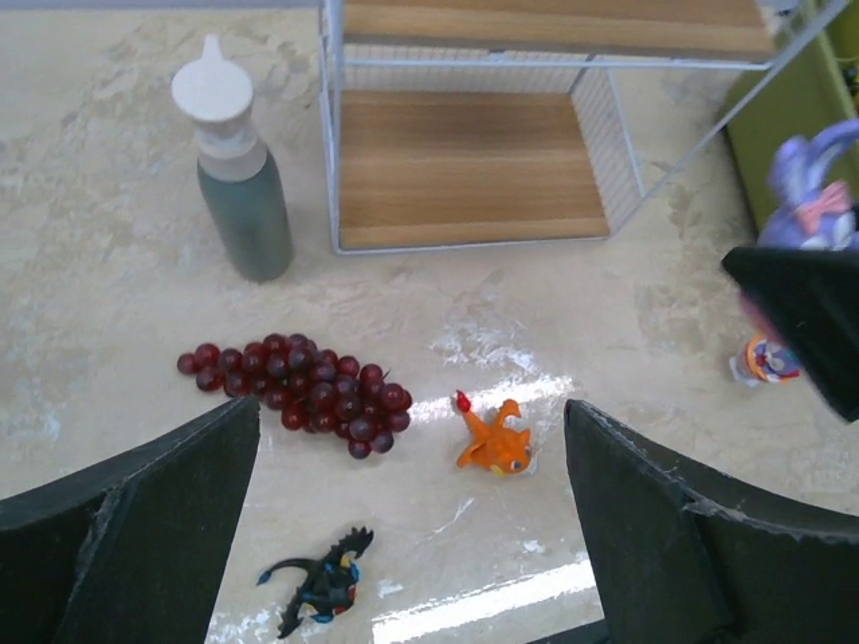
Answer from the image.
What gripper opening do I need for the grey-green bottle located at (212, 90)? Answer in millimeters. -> about 51 mm
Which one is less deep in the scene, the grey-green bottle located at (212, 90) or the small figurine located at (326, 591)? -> the grey-green bottle
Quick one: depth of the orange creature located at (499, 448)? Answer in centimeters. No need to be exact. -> about 43 cm
